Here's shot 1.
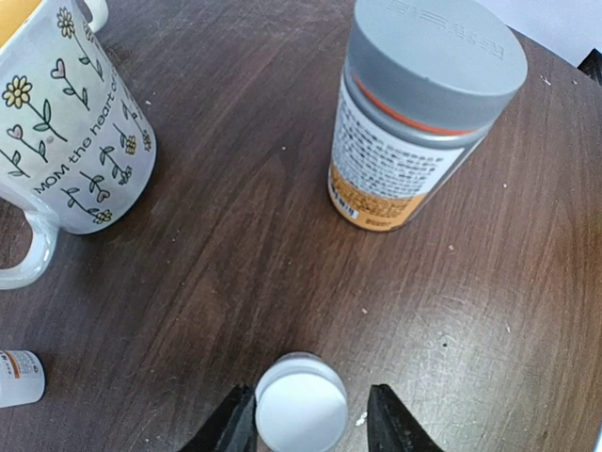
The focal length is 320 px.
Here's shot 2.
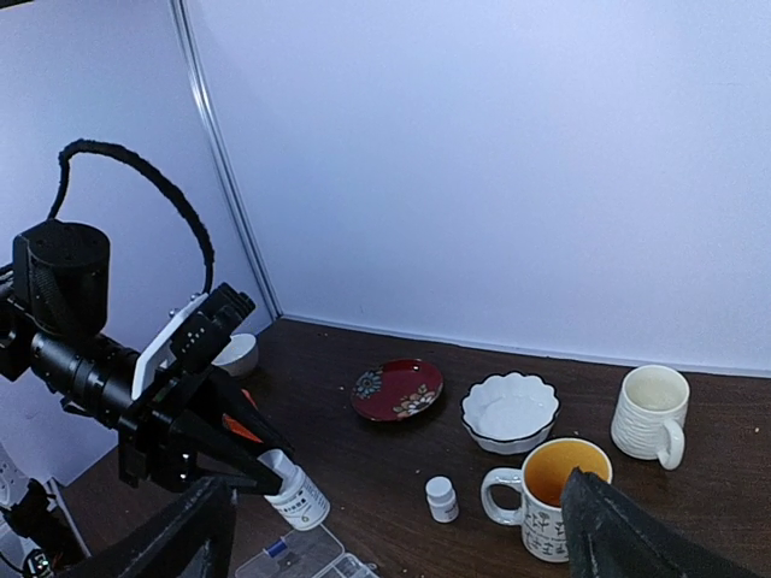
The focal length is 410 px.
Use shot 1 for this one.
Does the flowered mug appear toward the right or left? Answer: left
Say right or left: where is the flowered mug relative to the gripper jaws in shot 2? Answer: right
